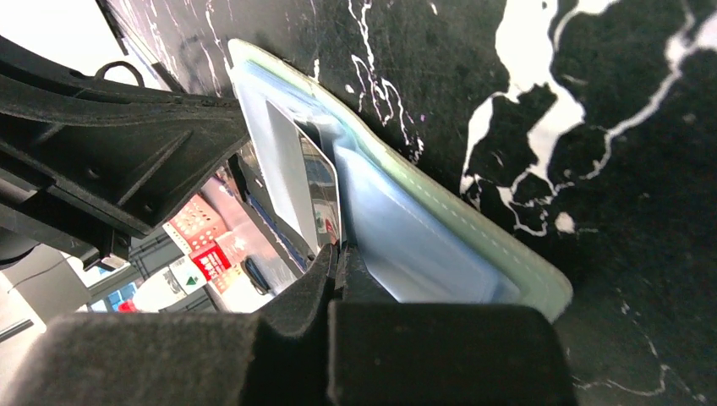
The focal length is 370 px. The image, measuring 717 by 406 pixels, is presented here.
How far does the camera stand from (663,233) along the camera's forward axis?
0.196 feet

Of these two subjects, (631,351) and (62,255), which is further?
(62,255)

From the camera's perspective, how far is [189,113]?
17.0 cm

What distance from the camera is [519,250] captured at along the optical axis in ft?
0.270

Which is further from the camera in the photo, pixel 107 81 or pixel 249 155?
pixel 249 155

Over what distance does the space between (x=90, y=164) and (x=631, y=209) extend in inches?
7.65

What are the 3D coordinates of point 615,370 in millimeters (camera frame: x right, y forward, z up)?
(59, 83, -37)

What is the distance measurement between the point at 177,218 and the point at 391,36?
2.396 feet

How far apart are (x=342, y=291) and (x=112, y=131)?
13.5 cm

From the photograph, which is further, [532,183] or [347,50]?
[347,50]

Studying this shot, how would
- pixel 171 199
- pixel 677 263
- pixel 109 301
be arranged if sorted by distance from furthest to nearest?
pixel 109 301 → pixel 171 199 → pixel 677 263

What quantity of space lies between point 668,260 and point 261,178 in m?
0.247

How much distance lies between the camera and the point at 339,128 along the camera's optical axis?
0.121 meters

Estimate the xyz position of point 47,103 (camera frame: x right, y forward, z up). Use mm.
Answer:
(-120, 140, 40)

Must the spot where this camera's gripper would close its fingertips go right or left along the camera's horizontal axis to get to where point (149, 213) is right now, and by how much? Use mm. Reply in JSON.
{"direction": "left", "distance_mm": 98}

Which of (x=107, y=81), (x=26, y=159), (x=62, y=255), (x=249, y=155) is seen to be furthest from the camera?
(x=62, y=255)

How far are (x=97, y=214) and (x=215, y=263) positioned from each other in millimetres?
535

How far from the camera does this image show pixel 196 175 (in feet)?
0.629

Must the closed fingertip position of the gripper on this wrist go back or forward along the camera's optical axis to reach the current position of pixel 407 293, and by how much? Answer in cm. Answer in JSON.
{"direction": "back", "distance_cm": 2.3}

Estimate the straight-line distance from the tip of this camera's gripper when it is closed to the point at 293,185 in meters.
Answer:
0.039

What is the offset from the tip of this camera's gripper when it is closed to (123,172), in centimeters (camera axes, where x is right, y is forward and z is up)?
(-10.4, 2.2, 3.4)

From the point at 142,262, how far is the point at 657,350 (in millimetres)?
2971

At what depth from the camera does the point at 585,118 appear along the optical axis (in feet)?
0.199

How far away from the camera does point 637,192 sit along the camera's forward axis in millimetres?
60

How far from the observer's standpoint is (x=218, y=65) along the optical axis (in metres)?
0.217

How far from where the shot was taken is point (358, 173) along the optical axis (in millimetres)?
114

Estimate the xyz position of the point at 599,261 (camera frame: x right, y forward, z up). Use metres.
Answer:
(0.048, 0.072, -0.011)
